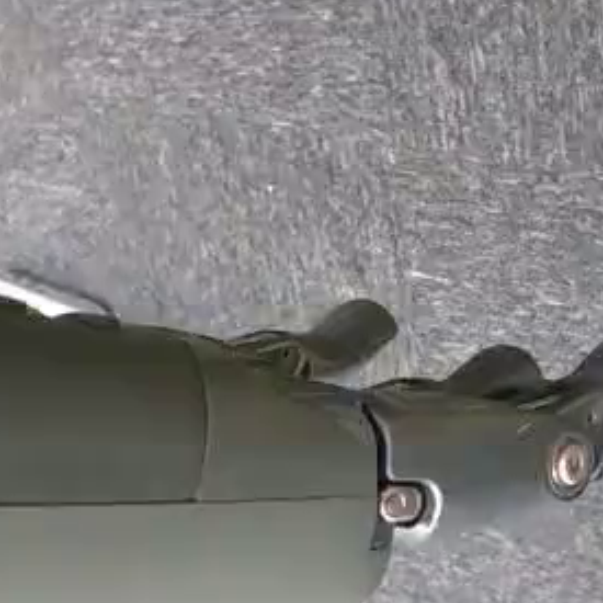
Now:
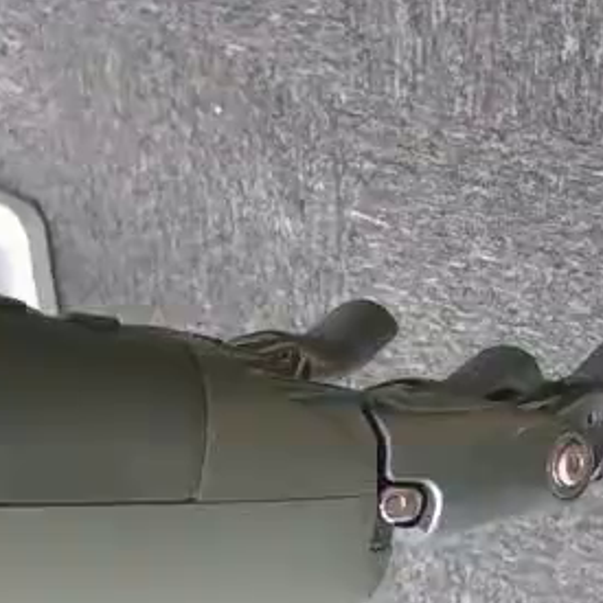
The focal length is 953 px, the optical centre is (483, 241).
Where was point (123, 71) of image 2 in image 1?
[176, 161]
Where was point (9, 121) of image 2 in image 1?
[71, 225]
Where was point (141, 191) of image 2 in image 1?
[203, 278]
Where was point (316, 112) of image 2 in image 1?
[367, 177]
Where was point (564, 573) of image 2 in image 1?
out of view
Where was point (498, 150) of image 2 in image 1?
[552, 191]
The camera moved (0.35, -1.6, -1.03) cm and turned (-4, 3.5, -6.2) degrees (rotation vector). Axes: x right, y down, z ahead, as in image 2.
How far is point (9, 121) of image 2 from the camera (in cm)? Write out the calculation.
Match in image 1: (71, 225)
Lens distortion: small
With the camera's turn undone = (71, 225) rotated by (4, -3.5, 6.2) degrees = (6, 108)
Shift in y = 108 - 121 = -13 px
Pixels from centre = 108 - 241 = -133 px
Depth = (focal length · move down - pixels from centre · move ahead) / shift = (953 · (-1.6) - (-133) · (-1.03)) / (-13) = (-1524.8 - 136.99) / (-13) = -1661.79 / (-13) = 127.8 cm
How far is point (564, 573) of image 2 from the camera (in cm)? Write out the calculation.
Match in image 1: out of view, so can't triangulate
Depth ≈ 97.3 cm
